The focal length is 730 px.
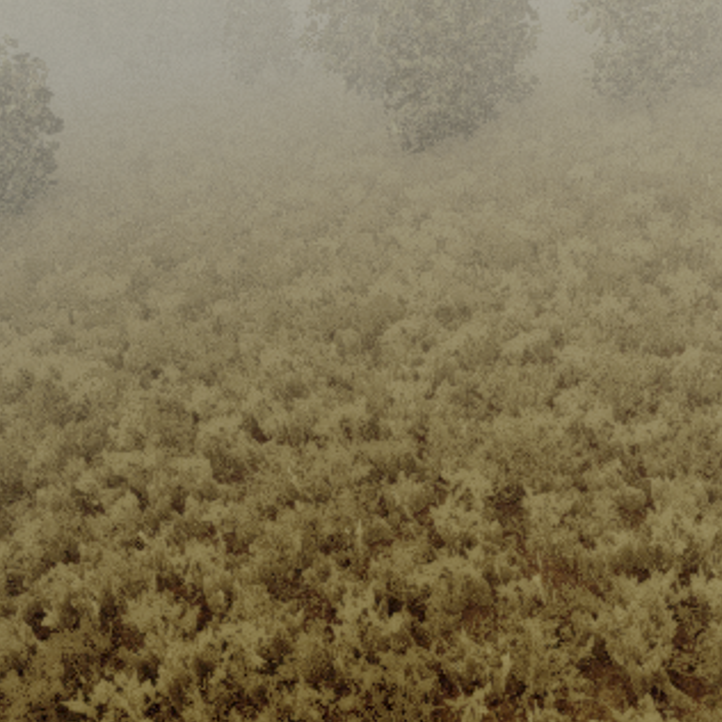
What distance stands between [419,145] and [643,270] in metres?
8.52

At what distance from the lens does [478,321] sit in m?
8.96

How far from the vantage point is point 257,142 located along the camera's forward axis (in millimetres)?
22522

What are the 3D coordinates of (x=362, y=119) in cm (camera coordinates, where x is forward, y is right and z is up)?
(2195, 8, 732)

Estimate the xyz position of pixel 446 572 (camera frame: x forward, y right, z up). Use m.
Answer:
(5.73, 0.68, -1.64)

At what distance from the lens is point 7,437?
9.33 meters

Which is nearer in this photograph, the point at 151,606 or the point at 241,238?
the point at 151,606

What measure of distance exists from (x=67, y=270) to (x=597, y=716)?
44.3 ft

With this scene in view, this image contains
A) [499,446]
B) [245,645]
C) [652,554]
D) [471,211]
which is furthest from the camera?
[471,211]

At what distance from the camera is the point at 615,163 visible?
14762 millimetres

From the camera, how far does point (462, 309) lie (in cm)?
1051

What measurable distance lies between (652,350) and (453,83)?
34.2 ft

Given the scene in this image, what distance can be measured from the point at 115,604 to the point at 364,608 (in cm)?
218

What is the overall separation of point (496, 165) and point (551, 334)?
767 centimetres

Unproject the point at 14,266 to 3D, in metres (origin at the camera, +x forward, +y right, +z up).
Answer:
(15.87, -7.37, 2.05)

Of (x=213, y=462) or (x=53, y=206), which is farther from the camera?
(x=53, y=206)

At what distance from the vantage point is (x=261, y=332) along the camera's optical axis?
10739 millimetres

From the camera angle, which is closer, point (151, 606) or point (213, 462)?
point (151, 606)

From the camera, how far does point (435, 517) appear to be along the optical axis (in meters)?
6.49

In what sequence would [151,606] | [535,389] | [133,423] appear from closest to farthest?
[151,606], [535,389], [133,423]

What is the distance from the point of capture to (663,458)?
7.18 meters

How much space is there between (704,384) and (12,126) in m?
17.7
